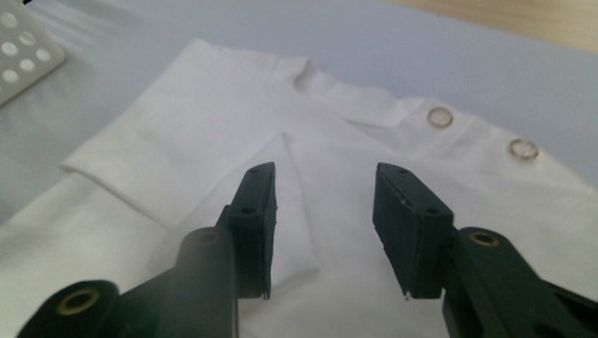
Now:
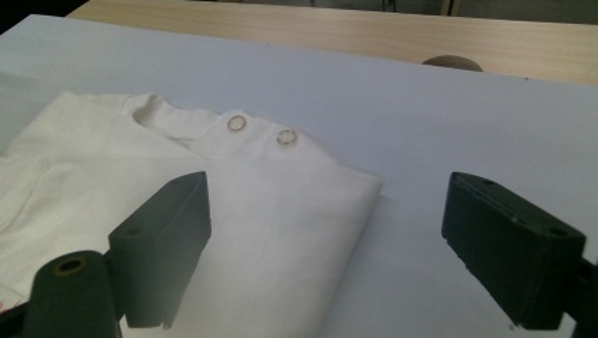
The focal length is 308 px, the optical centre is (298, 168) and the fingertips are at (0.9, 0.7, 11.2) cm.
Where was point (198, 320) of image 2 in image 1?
out of view
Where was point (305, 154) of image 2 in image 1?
[554, 177]
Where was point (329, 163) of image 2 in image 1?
[590, 194]
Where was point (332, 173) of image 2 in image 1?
[594, 205]
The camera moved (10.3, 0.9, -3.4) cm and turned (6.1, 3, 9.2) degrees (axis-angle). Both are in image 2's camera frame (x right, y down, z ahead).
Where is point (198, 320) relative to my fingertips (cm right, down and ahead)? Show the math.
Same point in image 1: out of view, so can't triangulate
Depth ≈ 12.9 cm
Right of the camera = (x − centre x) × depth ÷ focal length = (198 − 298) × 12.9 ÷ 308 = -4.2 cm
Down from the camera = (y − centre y) × depth ÷ focal length = (320 − 168) × 12.9 ÷ 308 = 6.4 cm
Offset = (right, down, depth) − fingertips = (-4.2, 6.4, 12.9) − (0.9, 0.7, 11.2) = (-5.1, 5.7, 1.7) cm
Between the fingers? no
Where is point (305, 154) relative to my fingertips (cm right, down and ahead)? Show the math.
Same point in image 1: (554, 177)
Lens distortion: small
Without the rotation = (554, 177) rotated by (-6.1, -3, -9.2) degrees = (529, 170)
Disparity in x = 529 − 305 = 224 px
Pixels from centre = 529 − 298 = 231 px
Depth = (focal length × move right − pixels from centre × move ahead) ÷ disparity = (308 × 10.3 − 231 × (-3.4)) ÷ 224 = (3172.4 − (-785.4)) ÷ 224 = 3957.8 ÷ 224 = 17.7 cm
Right of the camera = (x − centre x) × depth ÷ focal length = (305 − 298) × 17.7 ÷ 308 = 0.4 cm
Down from the camera = (y − centre y) × depth ÷ focal length = (154 − 168) × 17.7 ÷ 308 = -0.8 cm
Offset = (right, down, depth) − fingertips = (0.4, -0.8, 17.7) − (0.9, 0.7, 11.2) = (-0.5, -1.5, 6.5) cm
Between the fingers? no
